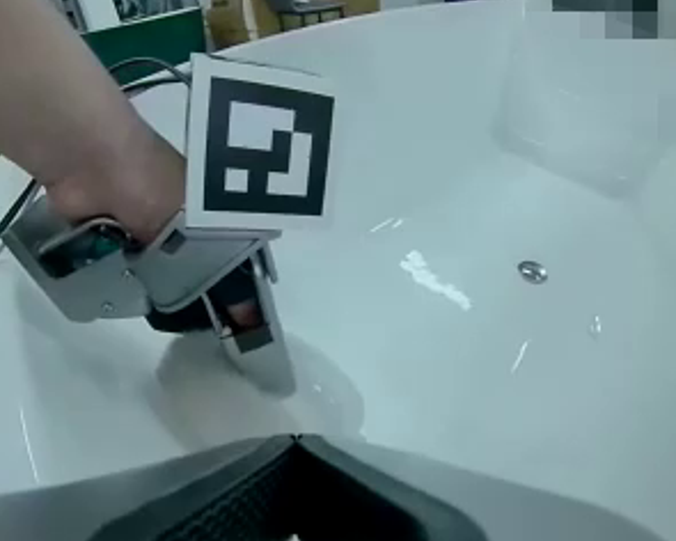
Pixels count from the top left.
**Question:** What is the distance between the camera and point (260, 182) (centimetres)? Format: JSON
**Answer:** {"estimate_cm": 12.9}

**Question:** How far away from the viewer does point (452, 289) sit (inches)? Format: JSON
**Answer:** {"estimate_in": 27.0}

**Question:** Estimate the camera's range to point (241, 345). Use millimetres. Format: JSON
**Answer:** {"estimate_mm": 174}

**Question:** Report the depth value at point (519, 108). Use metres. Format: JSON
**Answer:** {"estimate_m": 0.997}

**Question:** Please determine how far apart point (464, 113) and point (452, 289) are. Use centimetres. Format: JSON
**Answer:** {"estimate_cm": 54.4}

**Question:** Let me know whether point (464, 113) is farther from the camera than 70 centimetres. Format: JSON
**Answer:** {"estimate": true}

